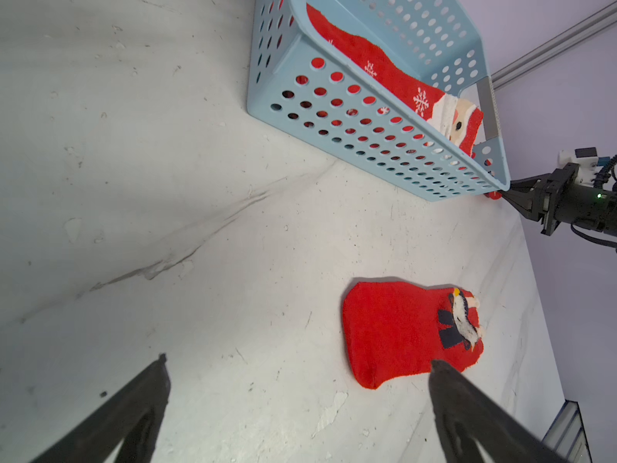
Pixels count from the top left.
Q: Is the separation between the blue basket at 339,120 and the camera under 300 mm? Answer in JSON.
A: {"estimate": true}
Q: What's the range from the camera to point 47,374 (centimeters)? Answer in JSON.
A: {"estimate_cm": 11.0}
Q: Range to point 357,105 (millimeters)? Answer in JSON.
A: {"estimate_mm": 176}
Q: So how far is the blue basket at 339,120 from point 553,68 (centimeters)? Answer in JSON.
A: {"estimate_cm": 73.2}
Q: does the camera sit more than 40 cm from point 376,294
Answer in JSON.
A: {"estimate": false}
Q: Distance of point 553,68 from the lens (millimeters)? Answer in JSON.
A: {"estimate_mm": 608}
